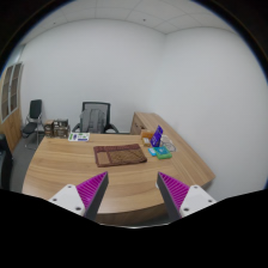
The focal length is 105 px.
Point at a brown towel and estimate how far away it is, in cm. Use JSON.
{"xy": [120, 154], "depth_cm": 75.5}
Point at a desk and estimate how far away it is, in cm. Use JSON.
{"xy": [60, 168], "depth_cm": 51.7}
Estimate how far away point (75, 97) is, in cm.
163.5
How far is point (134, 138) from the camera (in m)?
1.034
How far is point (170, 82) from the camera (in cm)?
153.2
